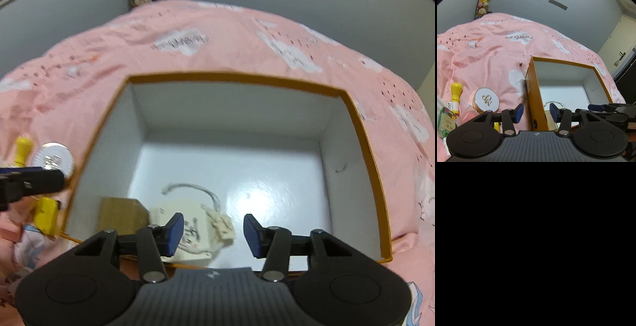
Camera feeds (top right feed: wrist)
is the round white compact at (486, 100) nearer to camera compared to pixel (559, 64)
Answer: Yes.
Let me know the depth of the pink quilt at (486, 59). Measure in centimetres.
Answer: 30.2 cm from the camera.
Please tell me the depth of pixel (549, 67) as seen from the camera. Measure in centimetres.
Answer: That's 32.3 cm.
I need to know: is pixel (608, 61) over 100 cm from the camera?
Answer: Yes.
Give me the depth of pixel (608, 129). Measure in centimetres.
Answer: 5.1 cm from the camera.
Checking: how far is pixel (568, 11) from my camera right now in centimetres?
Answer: Looks like 148.2 cm.
